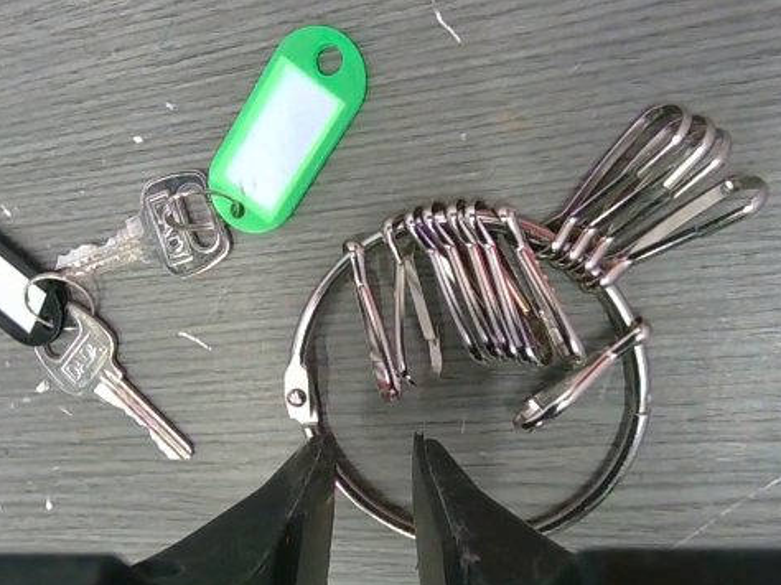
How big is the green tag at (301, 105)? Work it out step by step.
True span ≈ 4.8 cm
Edge pixels: (232, 224), (343, 35)
Span in pixels = √((343 − 232)² + (224 − 35)²) = 219 px
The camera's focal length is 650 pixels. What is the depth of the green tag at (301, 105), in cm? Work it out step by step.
Depth = focal length × true span / span in pixels = 650 × 4.8 / 219 = 14.2 cm
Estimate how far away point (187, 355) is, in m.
0.169
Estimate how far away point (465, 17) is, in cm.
13.2
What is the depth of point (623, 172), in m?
0.132
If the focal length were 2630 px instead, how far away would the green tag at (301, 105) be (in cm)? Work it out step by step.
Depth = focal length × true span / span in pixels = 2630 × 4.8 / 219 = 57.6 cm
